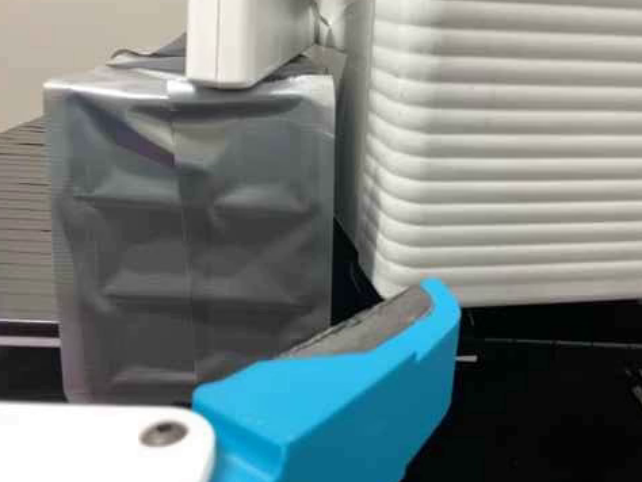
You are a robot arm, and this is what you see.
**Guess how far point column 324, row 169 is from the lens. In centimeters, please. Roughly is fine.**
Around 19 cm.

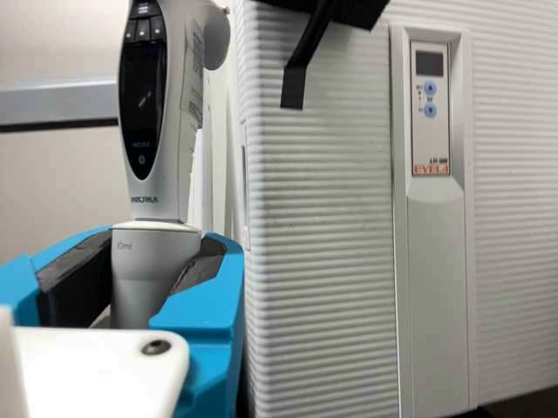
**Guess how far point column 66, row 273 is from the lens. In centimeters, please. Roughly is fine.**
Around 10 cm.

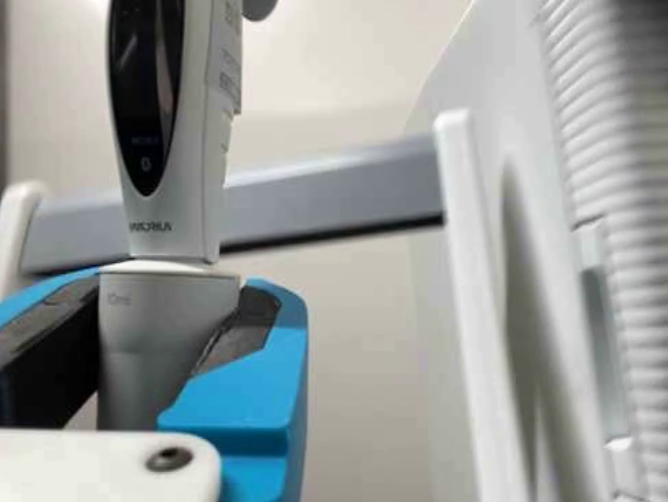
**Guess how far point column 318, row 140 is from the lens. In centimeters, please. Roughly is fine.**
Around 106 cm.

